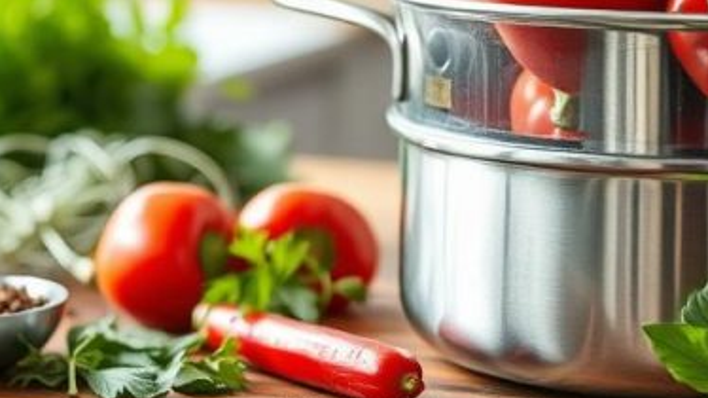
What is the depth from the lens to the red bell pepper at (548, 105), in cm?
122.9
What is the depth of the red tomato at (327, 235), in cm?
147.9
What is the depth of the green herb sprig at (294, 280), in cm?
141.9
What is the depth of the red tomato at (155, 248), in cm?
143.1
